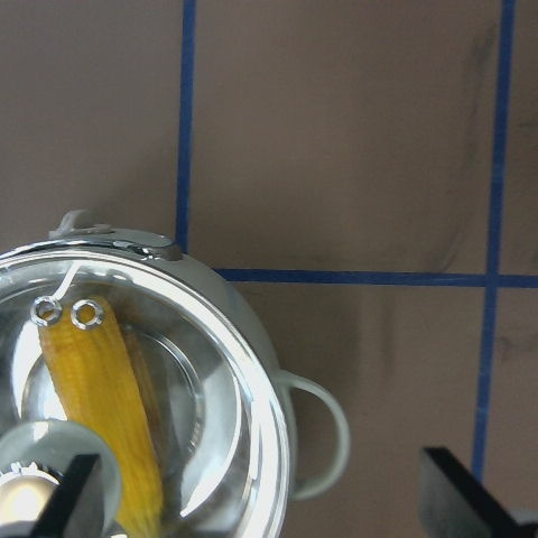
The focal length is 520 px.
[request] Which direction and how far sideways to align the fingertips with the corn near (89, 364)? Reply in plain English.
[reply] Lining my fingers up with the corn near (89, 364) takes a sideways move of 9.2 centimeters left.
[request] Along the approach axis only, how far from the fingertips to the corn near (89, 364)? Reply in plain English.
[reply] Measured along the approach axis, the fingertips are short of the corn near (89, 364) by 16.1 centimeters.
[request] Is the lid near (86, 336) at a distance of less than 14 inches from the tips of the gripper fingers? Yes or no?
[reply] Yes
